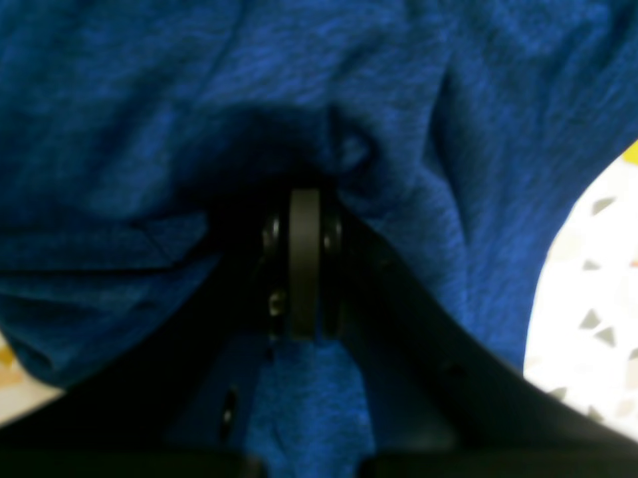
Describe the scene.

A crumpled dark blue cloth fills most of the view, lying on a white surface with small colored shapes. The dark gripper reaches in from the bottom of the photo, in front of the cloth.

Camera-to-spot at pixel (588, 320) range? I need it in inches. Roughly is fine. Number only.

5

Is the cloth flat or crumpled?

The cloth is crumpled, with several folds.

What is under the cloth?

A white surface with a colored pattern.

